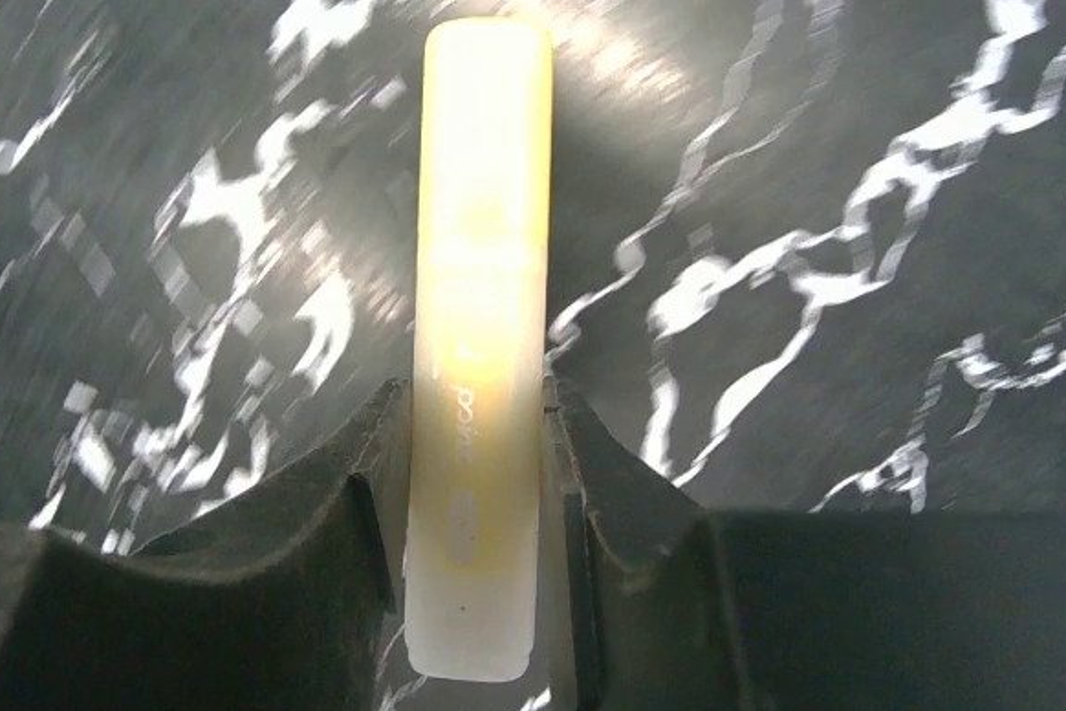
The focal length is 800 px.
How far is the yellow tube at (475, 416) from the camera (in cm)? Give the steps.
True size ≈ 11.7 cm
Edges: (467, 678), (489, 19)
Size in pixels = √((489 - 467)² + (678 - 19)²) = 659 px
Distance from the camera = focal length · true size / size in pixels = 800 · 11.7 / 659 = 14.2 cm
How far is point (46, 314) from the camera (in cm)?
19.3
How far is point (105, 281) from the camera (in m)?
0.19
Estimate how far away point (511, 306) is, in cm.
14.0
